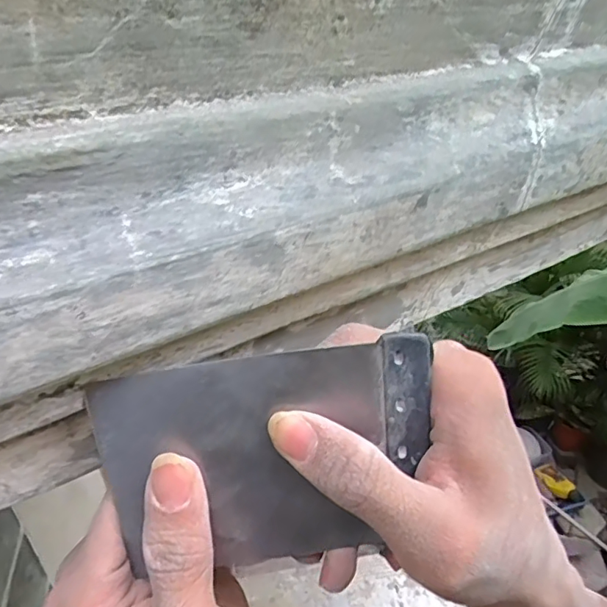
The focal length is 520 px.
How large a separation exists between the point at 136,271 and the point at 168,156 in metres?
0.032

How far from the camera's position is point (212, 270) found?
15.0cm

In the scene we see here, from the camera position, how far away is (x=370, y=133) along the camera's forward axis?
17.3 cm

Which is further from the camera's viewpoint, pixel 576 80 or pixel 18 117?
pixel 576 80

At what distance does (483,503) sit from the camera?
15.6 cm

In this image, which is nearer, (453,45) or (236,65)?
(236,65)

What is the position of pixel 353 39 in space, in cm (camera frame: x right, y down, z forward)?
(1.6, -8.5, 16.5)

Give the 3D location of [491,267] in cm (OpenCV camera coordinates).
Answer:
(9.8, -1.9, 27.0)

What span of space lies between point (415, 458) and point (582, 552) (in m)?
2.349

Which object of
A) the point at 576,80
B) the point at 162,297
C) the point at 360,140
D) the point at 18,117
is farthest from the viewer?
the point at 576,80

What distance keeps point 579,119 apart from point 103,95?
205mm

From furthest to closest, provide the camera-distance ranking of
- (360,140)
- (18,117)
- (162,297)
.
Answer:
(360,140)
(162,297)
(18,117)

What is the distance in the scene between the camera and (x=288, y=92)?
160 mm

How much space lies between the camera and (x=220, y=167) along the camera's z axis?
14.8cm

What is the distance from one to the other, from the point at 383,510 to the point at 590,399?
2.815 m

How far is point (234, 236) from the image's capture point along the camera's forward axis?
149 mm

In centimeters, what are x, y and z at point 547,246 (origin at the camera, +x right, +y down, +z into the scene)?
(13.9, -3.3, 29.5)

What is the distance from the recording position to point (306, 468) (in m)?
0.160

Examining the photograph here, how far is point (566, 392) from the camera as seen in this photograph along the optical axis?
8.501 ft

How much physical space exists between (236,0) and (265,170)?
4.5 centimetres

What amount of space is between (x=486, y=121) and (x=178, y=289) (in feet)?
0.454

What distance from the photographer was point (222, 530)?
17.8 cm
